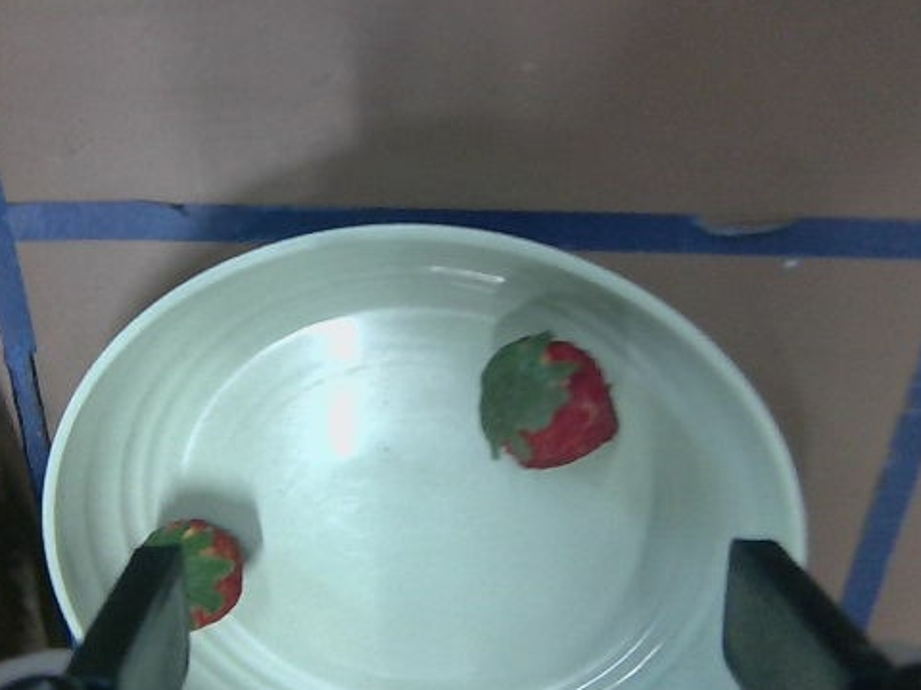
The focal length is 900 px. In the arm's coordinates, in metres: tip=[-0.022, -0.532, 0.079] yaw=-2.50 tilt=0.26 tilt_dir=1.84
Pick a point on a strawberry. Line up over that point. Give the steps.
Strawberry: pixel (547, 403)
Going straight down, the gripper lands at: (467, 372)
Offset right in the picture ≈ 0.018 m
Offset up in the picture ≈ 0.003 m
Picture right, in the arm's axes = (cos(yaw), sin(yaw)) = (cos(-2.50), sin(-2.50)) = (-0.801, -0.598)
Picture up, in the arm's axes = (-sin(yaw), cos(yaw)) = (0.598, -0.801)
Move = offset right * picture right + offset up * picture up = 0.018 * (-0.801, -0.598) + 0.003 * (0.598, -0.801) = (-0.013, -0.013) m
Goal = tip + move = (-0.022, -0.532) + (-0.013, -0.013) = (-0.035, -0.545) m
Length of the move = sqrt((-0.013)^2 + (-0.013)^2) = 0.018 m
Lined up already (within 0.02 m)? 0.018 < 0.02, so yes
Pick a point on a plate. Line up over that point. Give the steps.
Plate: pixel (465, 627)
Going straight down, the gripper lands at: (467, 372)
Offset right in the picture ≈ 0.000 m
Offset up in the picture ≈ -0.086 m
Picture right, in the arm's axes = (cos(yaw), sin(yaw)) = (cos(-2.50), sin(-2.50)) = (-0.801, -0.598)
Picture up, in the arm's axes = (-sin(yaw), cos(yaw)) = (0.598, -0.801)
Move = offset right * picture right + offset up * picture up = 0.000 * (-0.801, -0.598) + (-0.086) * (0.598, -0.801) = (-0.051, 0.069) m
Goal = tip + move = (-0.022, -0.532) + (-0.051, 0.069) = (-0.073, -0.463) m
Length of the move = sqrt((-0.051)^2 + 0.069^2) = 0.086 m
Lined up already (within 0.02 m)? 0.086 >= 0.02, so no
